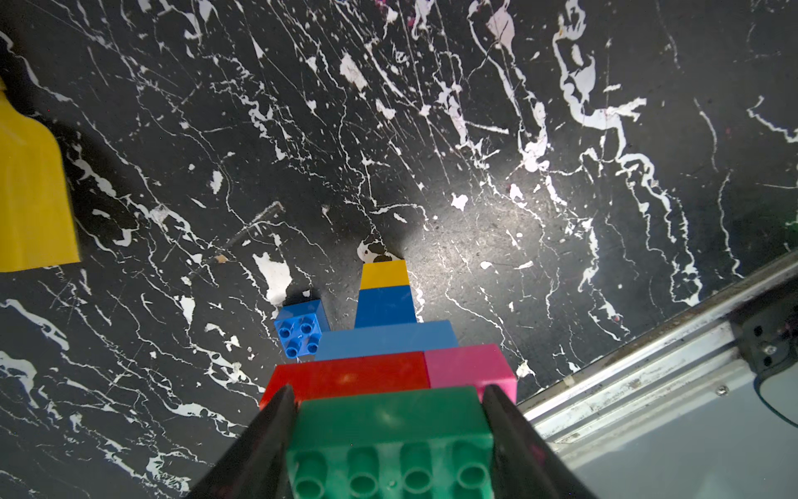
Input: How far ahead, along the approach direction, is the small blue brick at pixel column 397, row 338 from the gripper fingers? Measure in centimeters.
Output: Approx. 3.0cm.
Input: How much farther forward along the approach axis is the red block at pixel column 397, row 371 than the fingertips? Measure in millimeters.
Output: Approx. 11mm.
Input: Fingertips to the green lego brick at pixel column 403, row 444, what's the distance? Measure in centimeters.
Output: Approx. 1.8cm.
